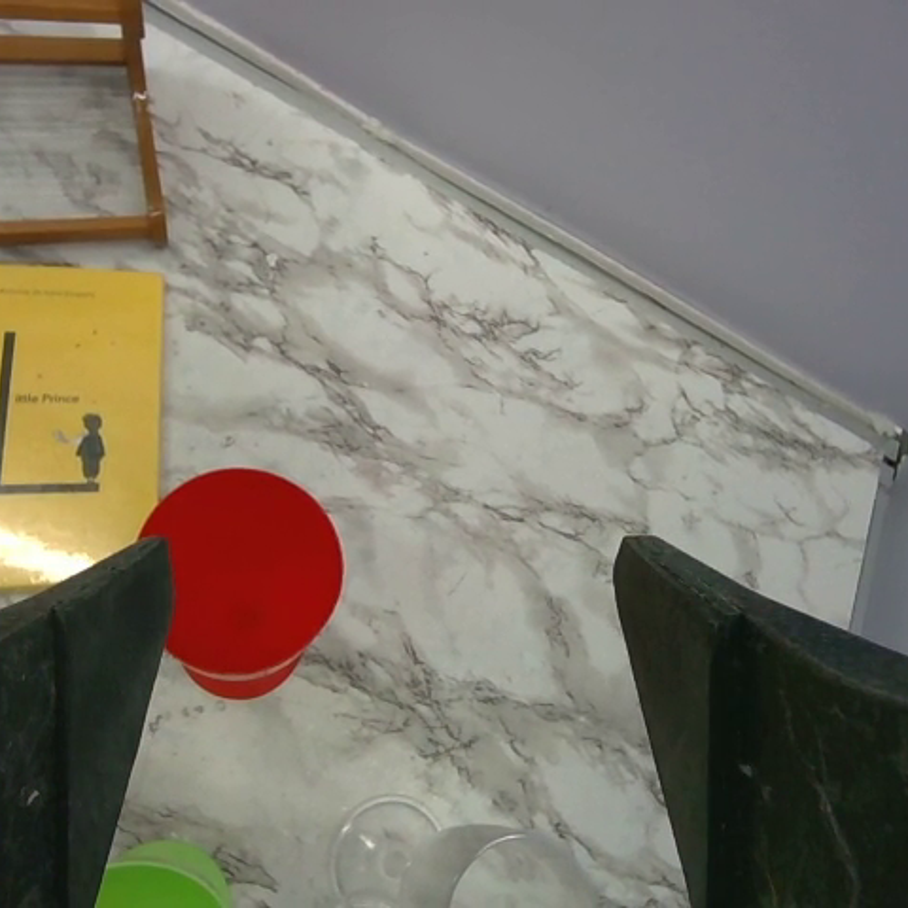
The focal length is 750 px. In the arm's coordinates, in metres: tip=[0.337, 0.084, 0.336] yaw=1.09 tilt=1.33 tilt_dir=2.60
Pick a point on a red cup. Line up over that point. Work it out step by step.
Red cup: at (241, 568)
Where the gripper would land: (278, 722)
Gap right in the picture ≈ -0.030 m
Gap up in the picture ≈ 0.040 m
Picture right, in the arm's axes = (cos(yaw), sin(yaw)) = (cos(1.09), sin(1.09)) = (0.462, 0.887)
Picture up, in the arm's axes = (-sin(yaw), cos(yaw)) = (-0.887, 0.462)
Move = gap right * picture right + gap up * picture up = -0.030 * (0.462, 0.887) + 0.040 * (-0.887, 0.462) = (-0.049, -0.008) m
New position = tip + move = (0.337, 0.084) + (-0.049, -0.008) = (0.288, 0.076) m
Length of the move = sqrt((-0.049)^2 + (-0.008)^2) = 0.050 m
Lined up to begin with (within 0.02 m)? 0.050 >= 0.02, so no
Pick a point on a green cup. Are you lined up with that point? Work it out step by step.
Green cup: at (161, 880)
Where the gripper would land: (278, 722)
Gap right in the picture ≈ -0.046 m
Gap up in the picture ≈ -0.069 m
Picture right, in the arm's axes = (cos(yaw), sin(yaw)) = (cos(1.09), sin(1.09)) = (0.462, 0.887)
Picture up, in the arm's axes = (-sin(yaw), cos(yaw)) = (-0.887, 0.462)
Move = gap right * picture right + gap up * picture up = -0.046 * (0.462, 0.887) + (-0.069) * (-0.887, 0.462) = (0.040, -0.073) m
New position = tip + move = (0.337, 0.084) + (0.040, -0.073) = (0.377, 0.011) m
Length of the move = sqrt(0.040^2 + (-0.073)^2) = 0.083 m
Lined up (within 0.02 m)? 0.083 >= 0.02, so no
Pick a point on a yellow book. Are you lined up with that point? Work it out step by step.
Yellow book: at (19, 426)
Where the gripper would land: (278, 722)
Gap right in the picture ≈ -0.167 m
Gap up in the picture ≈ 0.164 m
Picture right, in the arm's axes = (cos(yaw), sin(yaw)) = (cos(1.09), sin(1.09)) = (0.462, 0.887)
Picture up, in the arm's axes = (-sin(yaw), cos(yaw)) = (-0.887, 0.462)
Move = gap right * picture right + gap up * picture up = -0.167 * (0.462, 0.887) + 0.164 * (-0.887, 0.462) = (-0.223, -0.072) m
New position = tip + move = (0.337, 0.084) + (-0.223, -0.072) = (0.114, 0.012) m
Length of the move = sqrt((-0.223)^2 + (-0.072)^2) = 0.234 m
Lined up (within 0.02 m)? 0.234 >= 0.02, so no
